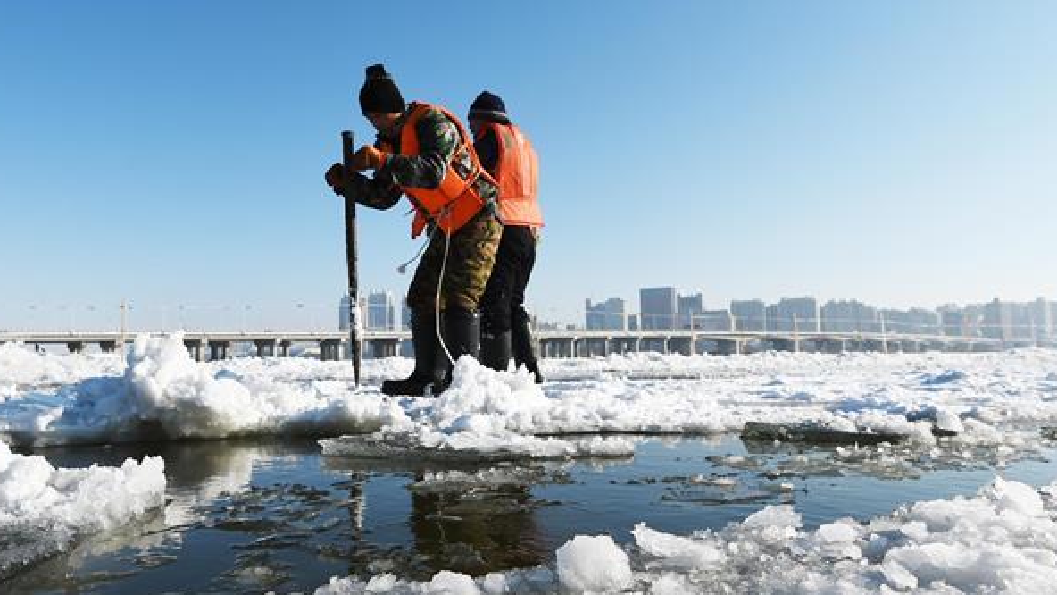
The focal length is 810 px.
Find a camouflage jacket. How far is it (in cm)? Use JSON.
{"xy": [422, 165], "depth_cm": 381.9}
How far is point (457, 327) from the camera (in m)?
4.269
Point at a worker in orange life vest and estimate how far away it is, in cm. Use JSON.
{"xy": [438, 211], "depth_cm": 413.3}
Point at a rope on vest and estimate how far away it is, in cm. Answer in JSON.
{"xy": [440, 304], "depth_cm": 419.5}
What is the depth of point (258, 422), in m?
3.890
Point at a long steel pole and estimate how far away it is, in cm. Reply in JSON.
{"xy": [352, 258], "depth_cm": 452.9}
